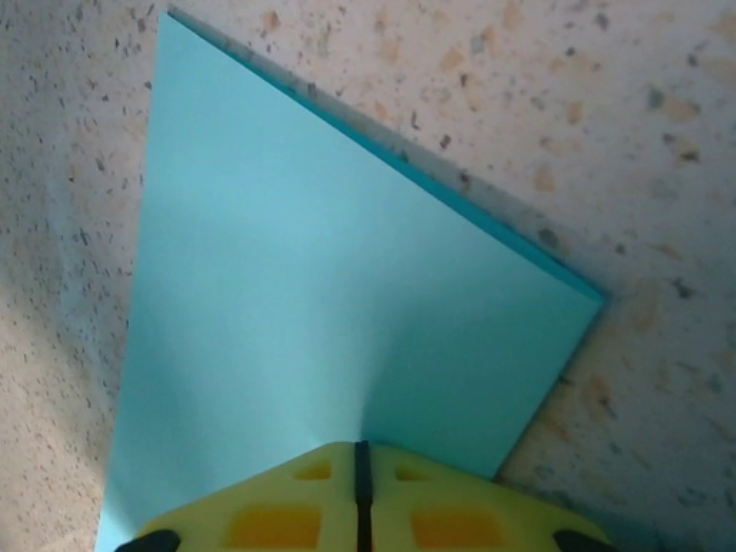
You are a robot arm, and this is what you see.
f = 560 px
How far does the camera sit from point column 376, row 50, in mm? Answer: 75 millimetres
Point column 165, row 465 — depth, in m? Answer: 0.151 metres
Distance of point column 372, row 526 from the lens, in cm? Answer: 6.4 centimetres
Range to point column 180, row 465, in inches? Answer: 5.7 inches
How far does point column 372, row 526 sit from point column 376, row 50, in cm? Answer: 6.0 centimetres
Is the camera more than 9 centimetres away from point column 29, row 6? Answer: yes
